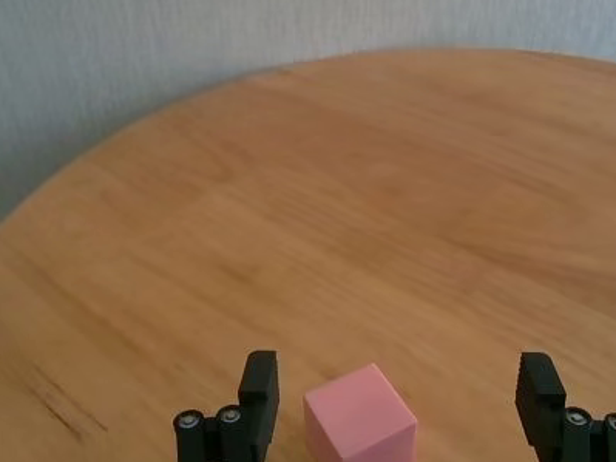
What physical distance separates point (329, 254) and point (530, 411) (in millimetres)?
178

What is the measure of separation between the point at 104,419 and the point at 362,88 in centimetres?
32.2

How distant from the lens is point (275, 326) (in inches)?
11.22

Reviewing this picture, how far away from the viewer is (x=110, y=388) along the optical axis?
10.35 inches

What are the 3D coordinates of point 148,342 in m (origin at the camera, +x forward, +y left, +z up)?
(0.282, 0.071, -0.050)

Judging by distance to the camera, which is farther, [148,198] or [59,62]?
[59,62]

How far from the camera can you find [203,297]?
0.997 ft

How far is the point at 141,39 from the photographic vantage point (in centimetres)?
47.2

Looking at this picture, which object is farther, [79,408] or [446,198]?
[446,198]

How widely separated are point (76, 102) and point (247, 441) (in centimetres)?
40.9

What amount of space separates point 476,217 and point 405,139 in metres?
0.096

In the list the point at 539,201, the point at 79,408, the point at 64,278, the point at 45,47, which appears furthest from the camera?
the point at 45,47

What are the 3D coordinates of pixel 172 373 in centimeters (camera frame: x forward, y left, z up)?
(26.8, 5.8, -6.1)

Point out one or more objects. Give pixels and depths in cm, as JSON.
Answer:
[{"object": "pink block", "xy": [363, 421], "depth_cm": 20.7}]

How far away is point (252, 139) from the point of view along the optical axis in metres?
0.424

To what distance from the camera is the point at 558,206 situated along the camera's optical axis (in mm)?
347

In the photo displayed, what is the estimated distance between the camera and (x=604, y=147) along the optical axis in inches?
15.60

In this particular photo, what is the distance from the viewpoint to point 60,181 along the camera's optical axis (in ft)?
1.290
